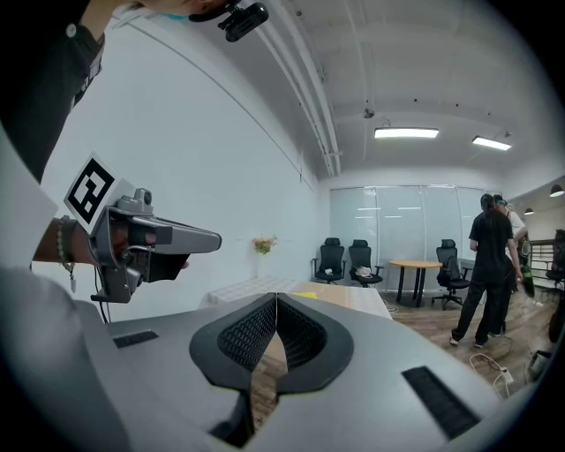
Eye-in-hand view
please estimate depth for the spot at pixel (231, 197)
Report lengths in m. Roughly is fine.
Around 0.87 metres.
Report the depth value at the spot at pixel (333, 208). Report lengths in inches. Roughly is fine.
Around 121 inches.
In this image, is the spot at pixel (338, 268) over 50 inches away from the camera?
Yes.
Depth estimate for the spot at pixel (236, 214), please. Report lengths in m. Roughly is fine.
Around 0.90 metres.
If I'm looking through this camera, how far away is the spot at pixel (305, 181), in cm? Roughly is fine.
Around 226 centimetres.
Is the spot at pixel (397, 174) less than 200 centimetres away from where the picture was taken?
No.
